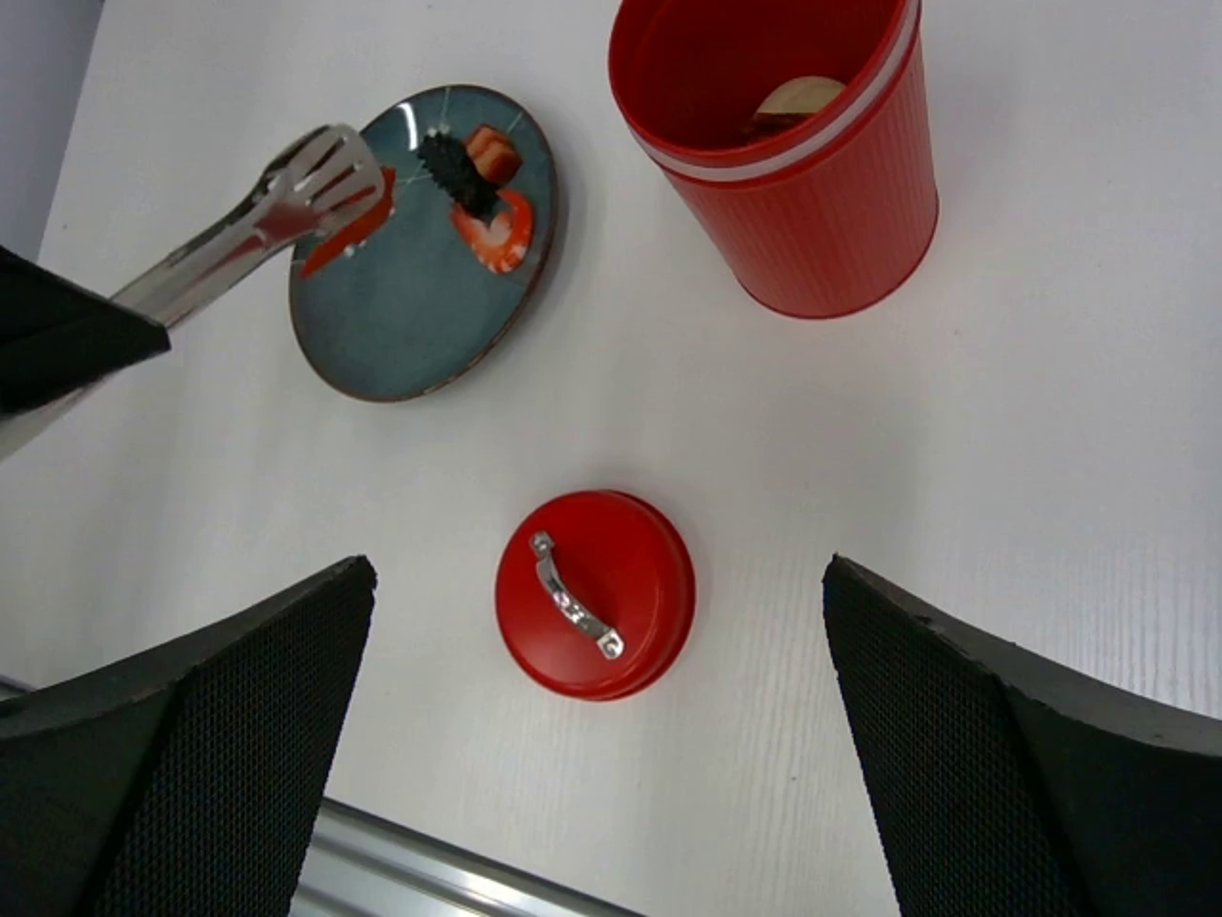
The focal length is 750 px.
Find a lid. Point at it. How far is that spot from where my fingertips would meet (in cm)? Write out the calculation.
Where the fingertips would meet: pixel (591, 566), depth ≈ 14.9 cm
Lid: pixel (596, 581), depth ≈ 37.5 cm
Forward = object depth − fingertip depth = 37.5 − 14.9 = 22.6 cm
Right of the fingertips ≈ -0.3 cm
Down from the fingertips ≈ 3.8 cm
Total distance = √(forward² + right² + down²) = √(22.6² + (-0.3)² + 3.8²) = 22.9 cm
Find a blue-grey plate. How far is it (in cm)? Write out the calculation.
Location: (405, 310)
Edges: (344, 391), (511, 99)
Size in the image = √((511 − 344)² + (391 − 99)²) = 336 px
Actual size ≈ 20.8 cm
Depth = focal length × actual size / size in the image = 750 × 20.8 / 336 = 46.4 cm
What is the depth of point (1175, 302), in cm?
30.9
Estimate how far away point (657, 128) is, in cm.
29.5
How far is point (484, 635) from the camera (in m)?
0.424
